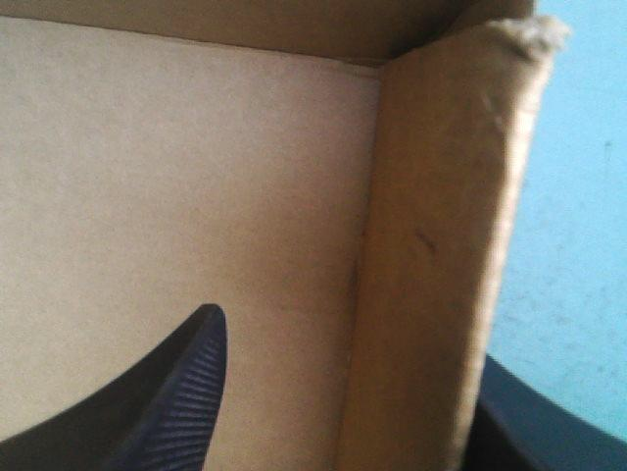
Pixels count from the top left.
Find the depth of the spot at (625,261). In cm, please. approximately 19.0 centimeters
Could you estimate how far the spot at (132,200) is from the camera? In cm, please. approximately 18.5 centimeters
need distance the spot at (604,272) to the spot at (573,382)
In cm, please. approximately 4.6 centimeters
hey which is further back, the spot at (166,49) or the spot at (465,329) the spot at (166,49)
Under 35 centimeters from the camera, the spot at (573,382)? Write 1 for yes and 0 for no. 1
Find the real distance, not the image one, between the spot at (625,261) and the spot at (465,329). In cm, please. approximately 14.3 centimeters
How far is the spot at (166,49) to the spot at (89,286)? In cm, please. approximately 9.5 centimeters
